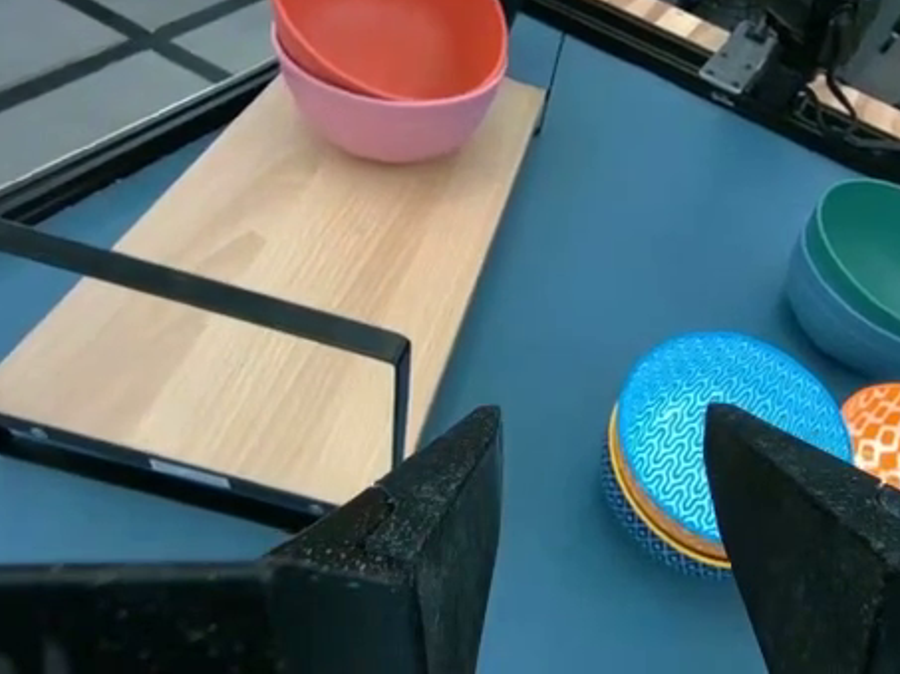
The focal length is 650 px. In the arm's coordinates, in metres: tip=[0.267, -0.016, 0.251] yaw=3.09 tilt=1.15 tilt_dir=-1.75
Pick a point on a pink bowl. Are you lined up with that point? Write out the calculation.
Pink bowl: at (388, 120)
Where the gripper would land if lowered vertically: below the picture
Gap right in the picture ≈ -0.075 m
Gap up in the picture ≈ 0.290 m
Picture right, in the arm's axes = (cos(yaw), sin(yaw)) = (cos(3.09), sin(3.09)) = (-0.999, 0.052)
Picture up, in the arm's axes = (-sin(yaw), cos(yaw)) = (-0.052, -0.999)
Move = gap right × picture right + gap up × picture up = -0.075 × (-0.999, 0.052) + 0.290 × (-0.052, -0.999) = (0.060, -0.294) m
New position = tip + move = (0.267, -0.016) + (0.060, -0.294) = (0.327, -0.310) m
Distance to move = √(0.060² + (-0.294)²) = 0.300 m
Lined up (within 0.02 m)? 0.300 ≥ 0.02, so no
